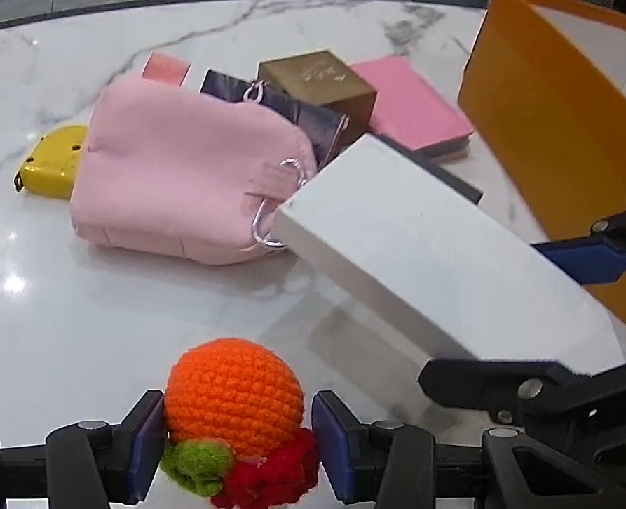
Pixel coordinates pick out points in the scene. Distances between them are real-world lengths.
**Question:** The spot at pixel (545, 279) from the spot at pixel (481, 141), distance?
**Answer:** The straight-line distance between the spot at pixel (545, 279) and the spot at pixel (481, 141) is 23.7 centimetres.

**Question:** Report the depth value at the spot at pixel (545, 279).
**Answer:** The photo places the spot at pixel (545, 279) at a depth of 18.0 centimetres.

**Question:** Work out how far the spot at pixel (481, 141) is from the camera's viewpoint.
**Answer:** The depth of the spot at pixel (481, 141) is 39.1 centimetres.

**Question:** Distance, the spot at pixel (458, 220) to the spot at pixel (83, 42)?
**Answer:** Between the spot at pixel (458, 220) and the spot at pixel (83, 42), the distance is 37.0 centimetres.

**Question:** Is it more than 51 centimetres from the camera to the spot at pixel (254, 250)? Yes or no?
**Answer:** no

**Question:** Need depth of the spot at pixel (6, 43) from the camera.
**Answer:** The z-distance from the camera to the spot at pixel (6, 43) is 38.8 centimetres.

**Question:** Check which of the spot at pixel (458, 220) and the spot at pixel (83, 42) is farther from the camera.
**Answer:** When the spot at pixel (458, 220) and the spot at pixel (83, 42) are compared by camera distance, the farther is the spot at pixel (83, 42).

**Question:** What distance separates the spot at pixel (499, 209) from the camera?
**Answer:** The range from the camera to the spot at pixel (499, 209) is 34.4 centimetres.

